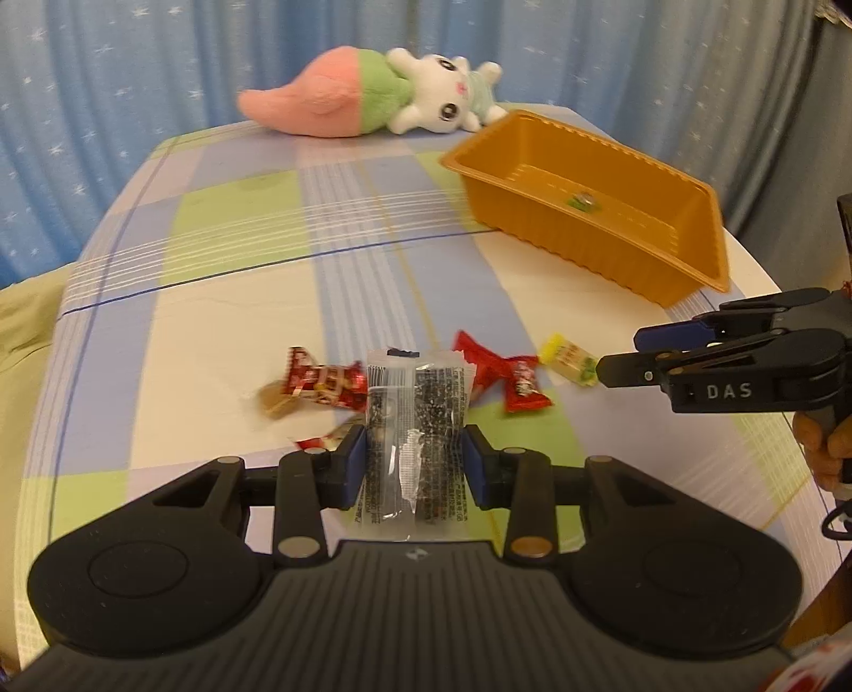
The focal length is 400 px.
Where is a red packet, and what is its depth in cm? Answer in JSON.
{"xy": [525, 395], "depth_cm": 23.8}
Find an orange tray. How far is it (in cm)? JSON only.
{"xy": [575, 193], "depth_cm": 42.2}
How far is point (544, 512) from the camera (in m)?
0.071
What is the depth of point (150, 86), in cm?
49.7
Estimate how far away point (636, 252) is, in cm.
27.8
